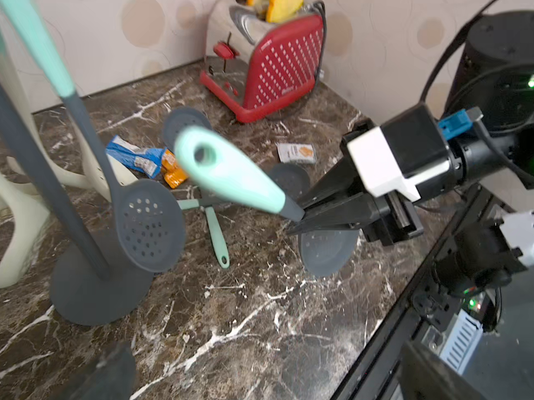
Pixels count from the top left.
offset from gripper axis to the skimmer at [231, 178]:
Left by 1.5 cm, then up by 4.0 cm.
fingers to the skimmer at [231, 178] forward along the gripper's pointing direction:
5.0 cm.
